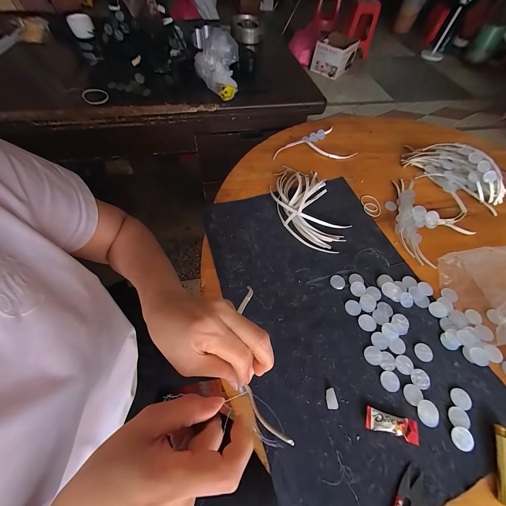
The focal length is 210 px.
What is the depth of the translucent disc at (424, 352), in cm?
32.7
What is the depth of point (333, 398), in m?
0.284
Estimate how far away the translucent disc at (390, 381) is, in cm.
30.5
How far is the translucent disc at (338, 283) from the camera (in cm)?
37.7
